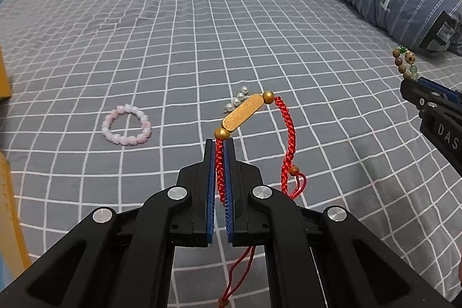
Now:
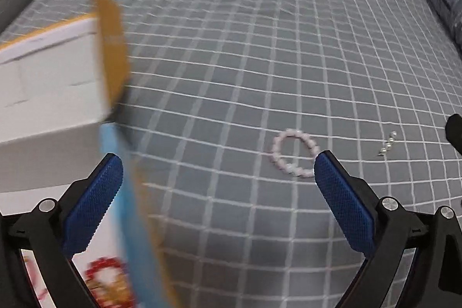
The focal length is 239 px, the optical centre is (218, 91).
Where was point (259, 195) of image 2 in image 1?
[87, 165]
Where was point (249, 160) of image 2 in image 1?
[86, 139]
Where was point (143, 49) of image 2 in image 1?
[23, 75]
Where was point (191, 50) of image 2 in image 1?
[57, 67]
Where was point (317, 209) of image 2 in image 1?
[143, 172]
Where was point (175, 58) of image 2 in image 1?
[44, 76]
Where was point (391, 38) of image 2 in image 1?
[258, 13]
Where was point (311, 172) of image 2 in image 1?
[137, 139]
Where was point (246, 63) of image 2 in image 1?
[97, 66]
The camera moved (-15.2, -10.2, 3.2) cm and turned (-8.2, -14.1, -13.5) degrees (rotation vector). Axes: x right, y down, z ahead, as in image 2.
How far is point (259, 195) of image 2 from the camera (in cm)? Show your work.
In image 1: (87, 165)
Lens distortion: too large to triangulate
Estimated depth ≈ 26.1 cm
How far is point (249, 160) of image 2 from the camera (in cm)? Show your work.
In image 1: (86, 139)
Lens distortion: too large to triangulate
Estimated depth ≈ 29.3 cm
